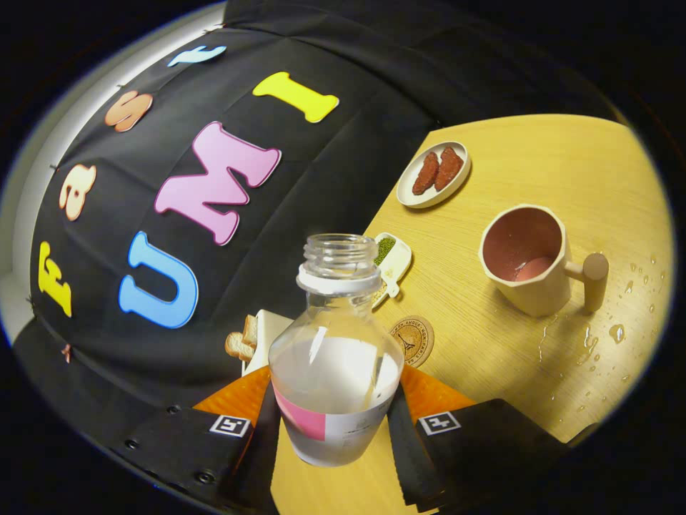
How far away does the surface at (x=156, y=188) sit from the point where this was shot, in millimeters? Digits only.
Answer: 509
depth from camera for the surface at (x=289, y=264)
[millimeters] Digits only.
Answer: 677
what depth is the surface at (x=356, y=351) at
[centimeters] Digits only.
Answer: 8.3
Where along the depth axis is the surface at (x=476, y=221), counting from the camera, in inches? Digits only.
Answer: 13.3
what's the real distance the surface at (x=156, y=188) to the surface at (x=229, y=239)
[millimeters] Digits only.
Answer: 315
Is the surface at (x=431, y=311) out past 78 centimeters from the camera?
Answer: No
